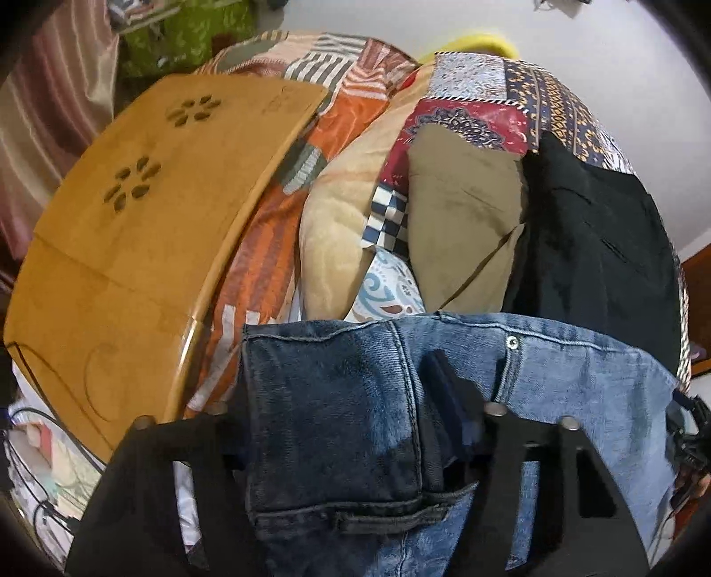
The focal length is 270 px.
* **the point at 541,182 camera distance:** 17.1cm
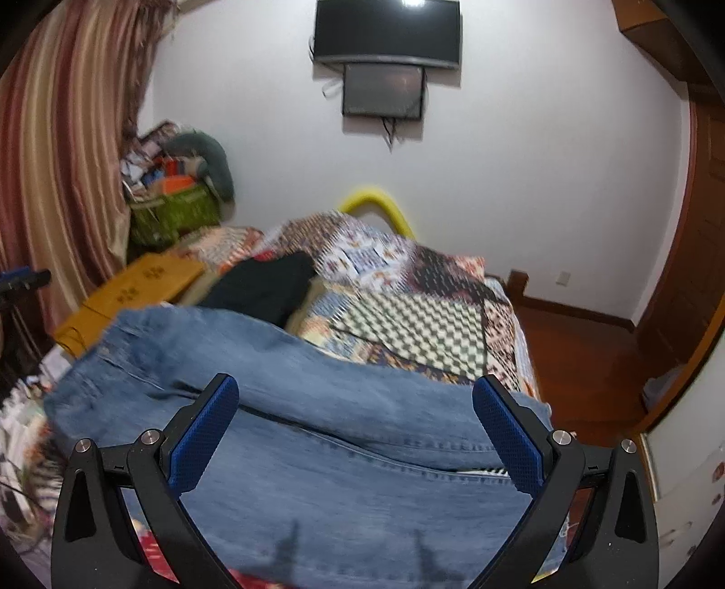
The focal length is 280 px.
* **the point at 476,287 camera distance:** 57.7cm
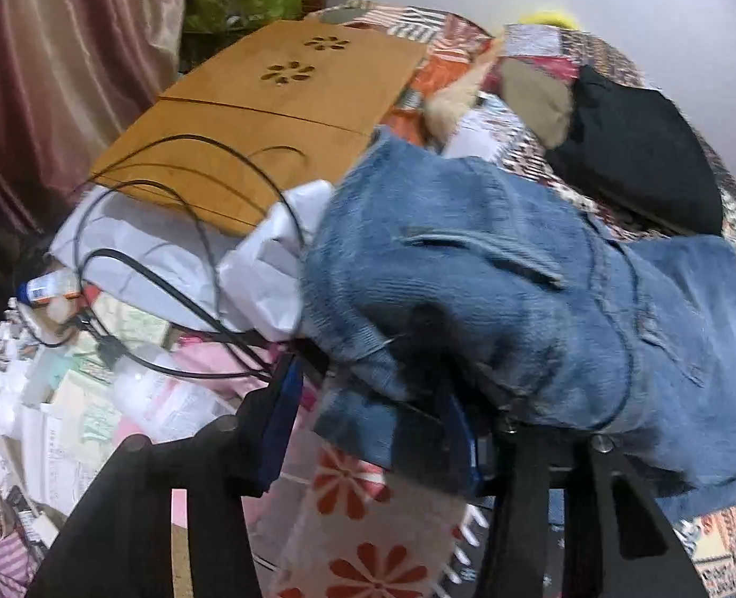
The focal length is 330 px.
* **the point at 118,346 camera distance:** 20.7cm
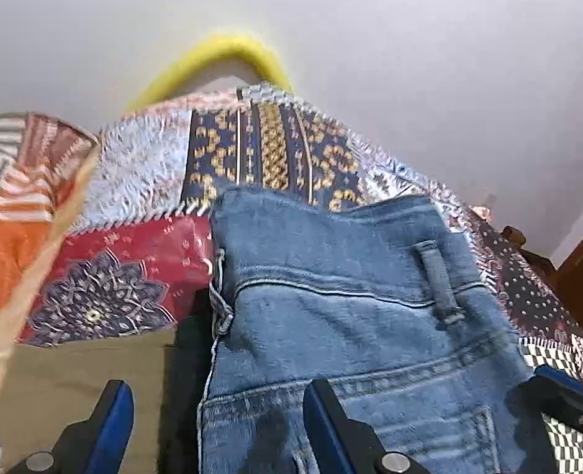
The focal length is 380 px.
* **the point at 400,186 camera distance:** 48.1cm
